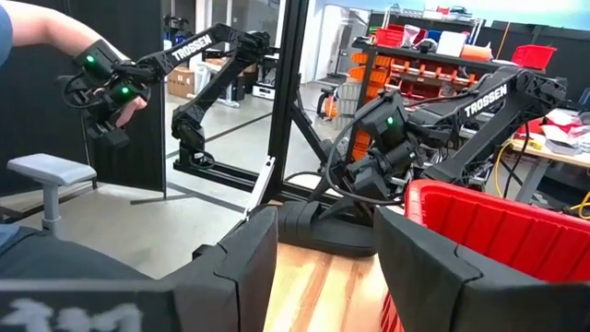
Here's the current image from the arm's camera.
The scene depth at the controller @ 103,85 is 57 centimeters.
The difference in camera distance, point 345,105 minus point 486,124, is 209 centimeters.
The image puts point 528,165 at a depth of 232 centimeters.
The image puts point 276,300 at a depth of 44 centimeters.
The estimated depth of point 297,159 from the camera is 316 centimeters.
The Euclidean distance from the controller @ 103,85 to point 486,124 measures 74 centimeters.
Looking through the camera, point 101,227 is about 170 centimeters away.
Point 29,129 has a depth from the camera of 172 centimeters.
